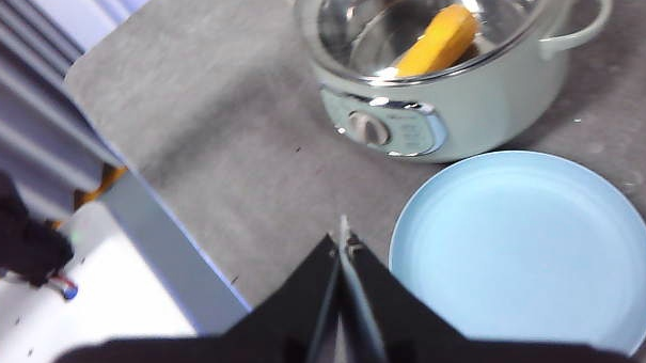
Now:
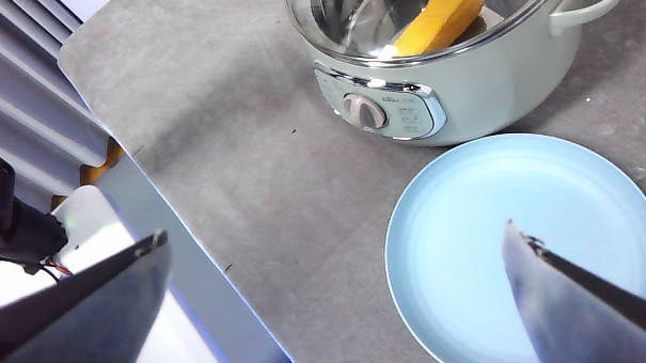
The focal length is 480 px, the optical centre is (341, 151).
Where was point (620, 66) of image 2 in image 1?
[606, 89]
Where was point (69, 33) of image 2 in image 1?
[70, 59]
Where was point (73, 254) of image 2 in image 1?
[78, 268]
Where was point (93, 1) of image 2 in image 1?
[94, 29]
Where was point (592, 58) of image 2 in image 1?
[579, 82]
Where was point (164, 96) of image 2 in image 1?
[171, 118]
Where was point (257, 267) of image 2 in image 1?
[263, 280]
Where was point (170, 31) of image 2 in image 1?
[176, 56]
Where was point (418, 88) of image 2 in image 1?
[419, 106]
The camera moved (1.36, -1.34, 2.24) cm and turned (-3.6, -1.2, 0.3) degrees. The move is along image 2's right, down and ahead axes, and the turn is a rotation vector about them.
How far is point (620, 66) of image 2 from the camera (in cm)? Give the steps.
Match in image 1: (606, 89)
Lens distortion: small
Corrected for the turn = (606, 89) rotated by (3.6, 1.2, -0.3) degrees = (622, 56)
Disparity in y = 56 - 66 = -10 px
Pixels from centre = 56 - 151 = -95 px
Depth = (focal length * move down - pixels from centre * move ahead) / disparity = (480 * (-1.34) - (-95) * 2.24) / (-10) = (-643.2 - (-212.8)) / (-10) = -430.4 / (-10) = 43.0 cm
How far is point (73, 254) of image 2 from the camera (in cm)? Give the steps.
Match in image 1: (78, 268)
Lens distortion: small
Corrected for the turn = (78, 268) rotated by (3.6, 1.2, -0.3) degrees = (95, 237)
Disparity in x = 95 - 73 = 22 px
Pixels from centre = 95 - 341 = -246 px
Depth = (focal length * move right - pixels from centre * move ahead) / disparity = (480 * 1.36 - (-246) * 2.24) / 22 = (652.8 - (-551.04)) / 22 = 1203.84 / 22 = 54.7 cm
